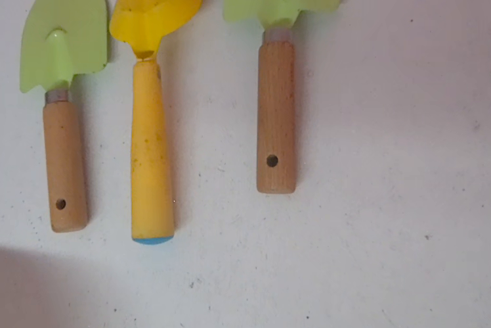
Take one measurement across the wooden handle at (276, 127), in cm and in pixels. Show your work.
Physical span ≈ 8.0 cm
Edges: (276, 41), (276, 192)
Span in pixels = 192 - 41 = 151 px
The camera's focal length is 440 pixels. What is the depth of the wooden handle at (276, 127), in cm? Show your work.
Distance from the camera = focal length * physical span / span in pixels = 440 * 8.0 / 151 = 23.3 cm
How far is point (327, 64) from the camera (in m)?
0.264
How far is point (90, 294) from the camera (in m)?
0.285
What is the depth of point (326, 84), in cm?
26.2
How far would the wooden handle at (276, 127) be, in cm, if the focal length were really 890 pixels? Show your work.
Distance from the camera = focal length * physical span / span in pixels = 890 * 8.0 / 151 = 47.2 cm
